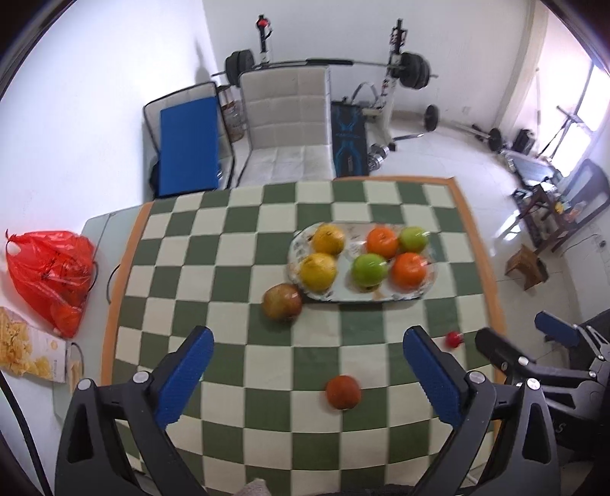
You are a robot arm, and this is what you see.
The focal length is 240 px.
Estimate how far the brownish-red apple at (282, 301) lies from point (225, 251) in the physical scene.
187 mm

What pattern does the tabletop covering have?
It has a checkered pattern of dark green and cream squares.

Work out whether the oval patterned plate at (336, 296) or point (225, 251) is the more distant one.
Point (225, 251)

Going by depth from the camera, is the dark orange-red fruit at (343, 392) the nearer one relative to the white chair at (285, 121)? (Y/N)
Y

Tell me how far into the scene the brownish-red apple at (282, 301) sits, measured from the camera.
344 mm

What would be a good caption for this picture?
Robot gripper over fruit in a home gym

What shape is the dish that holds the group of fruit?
It is a long oval with rounded ends.

